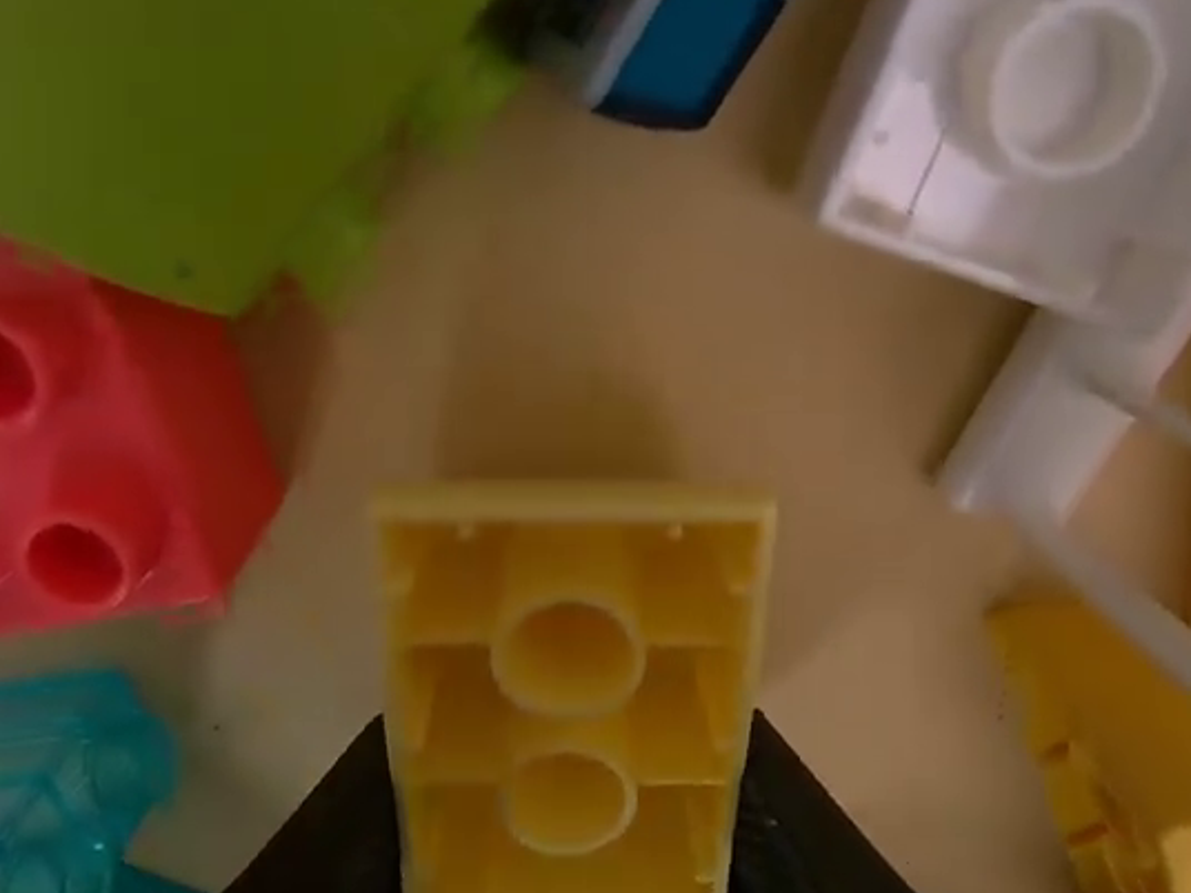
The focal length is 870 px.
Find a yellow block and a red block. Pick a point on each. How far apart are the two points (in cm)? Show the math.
Yellow block: at (578, 625), depth ~ 7.8 cm
Red block: at (54, 454), depth ~ 6.8 cm
Gap in the image plane ~ 4.5 cm
Depth gap = 7.8 - 6.8 = 1.0 cm
Straight-line distance = sqrt(gap in the image plane**2 + depth gap**2) = sqrt(4.5**2 + 1.0**2) = 4.6 cm
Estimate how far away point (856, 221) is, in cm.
7.0
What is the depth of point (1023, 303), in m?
0.09
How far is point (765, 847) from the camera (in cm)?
7.1
